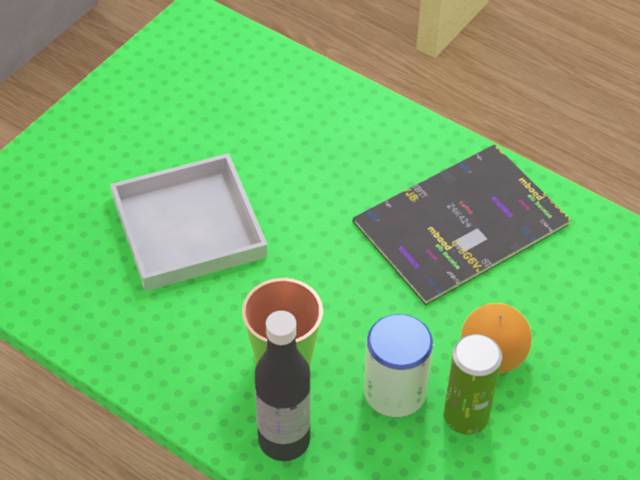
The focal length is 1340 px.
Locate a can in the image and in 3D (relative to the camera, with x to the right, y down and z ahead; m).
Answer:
(472, 384), at (0.165, 0.156, 1.449)

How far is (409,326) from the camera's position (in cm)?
149.8

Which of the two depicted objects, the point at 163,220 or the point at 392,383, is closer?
the point at 392,383

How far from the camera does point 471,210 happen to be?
5.679 ft

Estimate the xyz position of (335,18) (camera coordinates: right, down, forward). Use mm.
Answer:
(38, -549, 3324)

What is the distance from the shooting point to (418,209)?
1.731m

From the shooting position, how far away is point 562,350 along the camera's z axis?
5.285 ft

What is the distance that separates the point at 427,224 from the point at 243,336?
0.284 meters

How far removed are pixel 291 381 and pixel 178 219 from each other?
0.402 m

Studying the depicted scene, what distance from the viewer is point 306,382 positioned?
1.415m

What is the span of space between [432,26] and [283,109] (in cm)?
138.7

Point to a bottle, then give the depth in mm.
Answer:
(282, 392), 1404 mm

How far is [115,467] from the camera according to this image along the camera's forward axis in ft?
8.360

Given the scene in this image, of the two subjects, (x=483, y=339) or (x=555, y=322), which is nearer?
(x=483, y=339)

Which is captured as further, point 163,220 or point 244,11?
point 244,11

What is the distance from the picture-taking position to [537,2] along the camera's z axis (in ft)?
11.040

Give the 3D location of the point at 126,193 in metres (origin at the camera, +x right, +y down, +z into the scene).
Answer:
(-0.252, -0.061, 1.749)

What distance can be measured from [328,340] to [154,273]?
0.229m

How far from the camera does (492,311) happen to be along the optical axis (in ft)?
5.100
